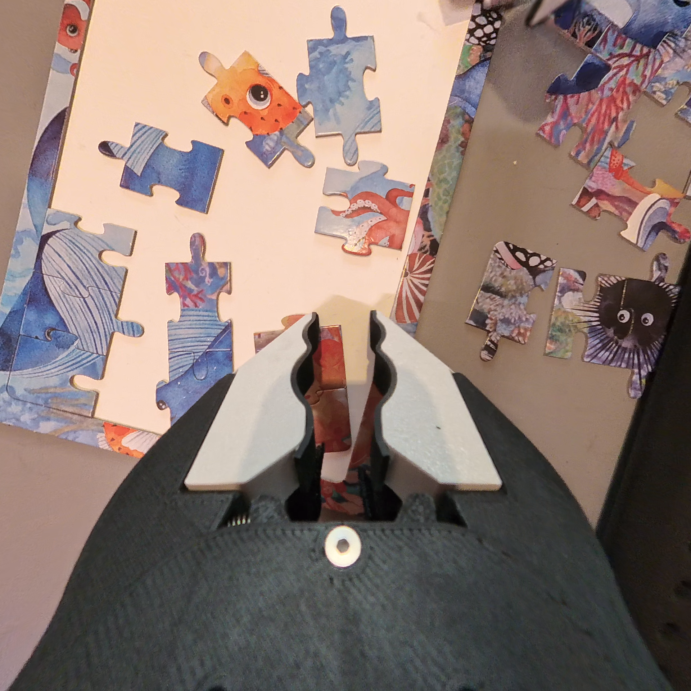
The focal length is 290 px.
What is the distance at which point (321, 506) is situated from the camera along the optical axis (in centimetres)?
15.8

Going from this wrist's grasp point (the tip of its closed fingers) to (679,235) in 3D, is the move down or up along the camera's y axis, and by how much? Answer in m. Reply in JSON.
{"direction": "up", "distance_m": 0.042}

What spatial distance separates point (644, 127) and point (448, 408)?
0.634ft

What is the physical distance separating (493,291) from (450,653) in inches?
5.87

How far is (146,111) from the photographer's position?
150 mm

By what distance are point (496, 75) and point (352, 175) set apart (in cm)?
8.9

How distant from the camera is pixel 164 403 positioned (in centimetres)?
15.6

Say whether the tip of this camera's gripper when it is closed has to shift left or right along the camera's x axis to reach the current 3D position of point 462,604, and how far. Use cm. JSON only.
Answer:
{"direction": "right", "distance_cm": 1.7}

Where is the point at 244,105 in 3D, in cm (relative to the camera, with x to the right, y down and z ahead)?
(-5.2, -12.4, 15.0)

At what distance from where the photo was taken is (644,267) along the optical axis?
15.4 centimetres

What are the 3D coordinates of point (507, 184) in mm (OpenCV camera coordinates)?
(85, -84, 152)

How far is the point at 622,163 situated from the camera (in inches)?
5.93

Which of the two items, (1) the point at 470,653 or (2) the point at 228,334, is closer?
(1) the point at 470,653

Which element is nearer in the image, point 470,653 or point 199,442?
point 470,653

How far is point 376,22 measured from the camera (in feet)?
0.486

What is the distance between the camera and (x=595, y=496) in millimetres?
157

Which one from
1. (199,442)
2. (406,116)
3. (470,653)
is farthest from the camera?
(406,116)

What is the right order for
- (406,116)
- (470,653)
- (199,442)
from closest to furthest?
(470,653) < (199,442) < (406,116)

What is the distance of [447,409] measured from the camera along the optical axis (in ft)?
0.265

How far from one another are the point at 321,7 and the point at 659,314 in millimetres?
237

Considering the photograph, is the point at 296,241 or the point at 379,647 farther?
the point at 296,241

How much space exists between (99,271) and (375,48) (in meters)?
0.184

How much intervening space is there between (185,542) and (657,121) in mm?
262

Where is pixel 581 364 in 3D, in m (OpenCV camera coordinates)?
(0.126, 0.010, 0.155)

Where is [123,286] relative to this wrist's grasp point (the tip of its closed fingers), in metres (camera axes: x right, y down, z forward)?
(-0.118, -0.016, 0.002)

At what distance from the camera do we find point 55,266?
15.3cm

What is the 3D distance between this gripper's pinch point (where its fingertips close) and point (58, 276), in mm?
153
